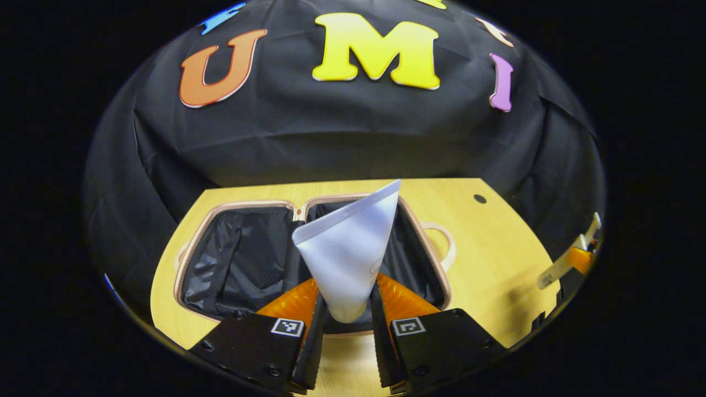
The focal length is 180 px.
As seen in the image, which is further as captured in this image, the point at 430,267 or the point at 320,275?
the point at 430,267

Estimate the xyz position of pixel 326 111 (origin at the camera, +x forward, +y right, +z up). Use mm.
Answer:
(359, -62, 238)

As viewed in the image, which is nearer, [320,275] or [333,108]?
[320,275]

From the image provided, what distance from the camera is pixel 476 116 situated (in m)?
0.39

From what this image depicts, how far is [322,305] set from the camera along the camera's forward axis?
0.308 feet

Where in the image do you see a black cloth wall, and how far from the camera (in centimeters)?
[353, 138], 41.4 centimeters

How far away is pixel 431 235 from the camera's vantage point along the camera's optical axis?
373 mm

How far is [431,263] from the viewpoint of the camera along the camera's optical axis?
0.24 meters

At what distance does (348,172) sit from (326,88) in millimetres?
268

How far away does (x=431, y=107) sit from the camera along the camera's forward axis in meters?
0.37

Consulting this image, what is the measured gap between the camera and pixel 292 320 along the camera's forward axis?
0.06 m

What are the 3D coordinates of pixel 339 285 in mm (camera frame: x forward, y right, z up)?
(86, -7, -54)

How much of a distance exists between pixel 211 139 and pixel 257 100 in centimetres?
18.4

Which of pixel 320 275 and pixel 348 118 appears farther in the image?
pixel 348 118

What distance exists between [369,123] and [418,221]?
28.5 cm

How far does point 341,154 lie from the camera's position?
44.6 centimetres

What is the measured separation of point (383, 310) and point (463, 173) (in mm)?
647

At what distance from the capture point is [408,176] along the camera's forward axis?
1.751ft
